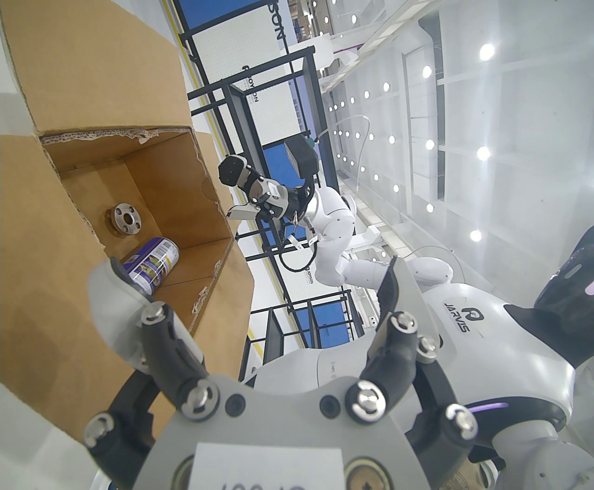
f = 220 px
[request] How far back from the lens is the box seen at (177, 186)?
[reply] 0.441 metres from the camera.
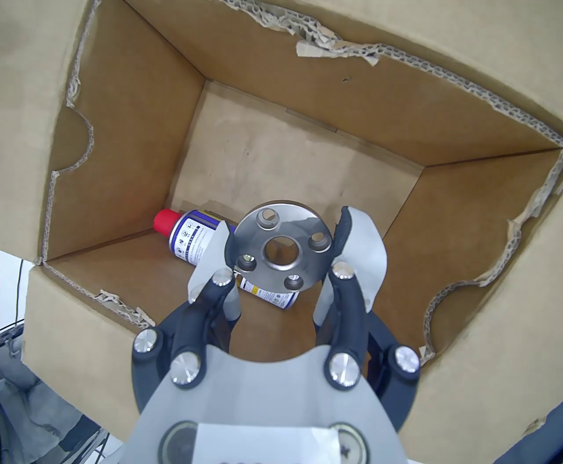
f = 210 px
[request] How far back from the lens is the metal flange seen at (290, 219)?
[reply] 0.102 metres from the camera.
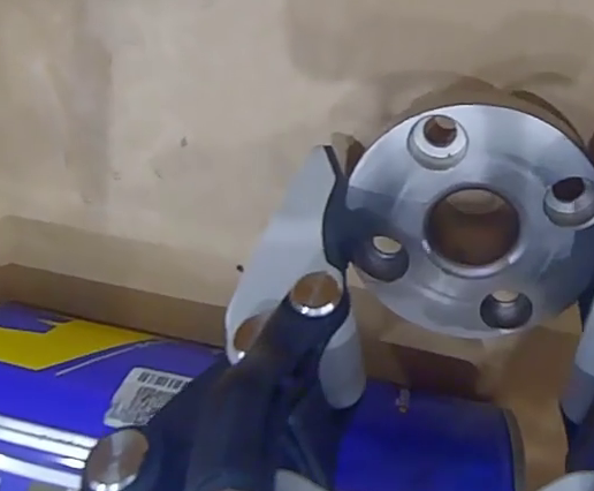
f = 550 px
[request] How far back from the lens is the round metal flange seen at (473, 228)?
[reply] 0.110 metres from the camera.
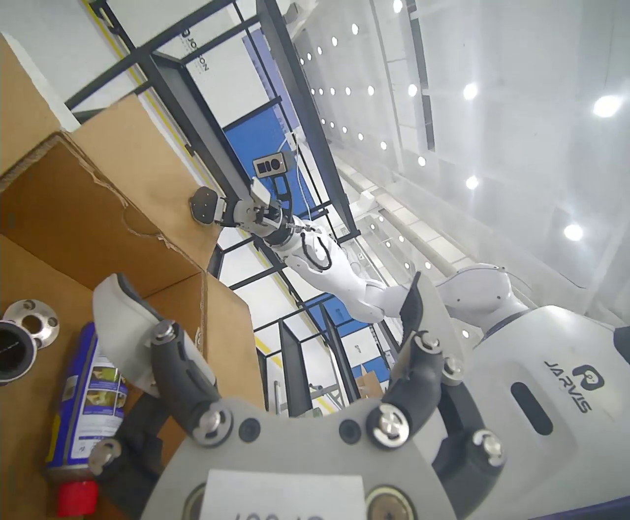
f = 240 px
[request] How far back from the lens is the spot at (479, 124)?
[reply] 3.766 metres from the camera.
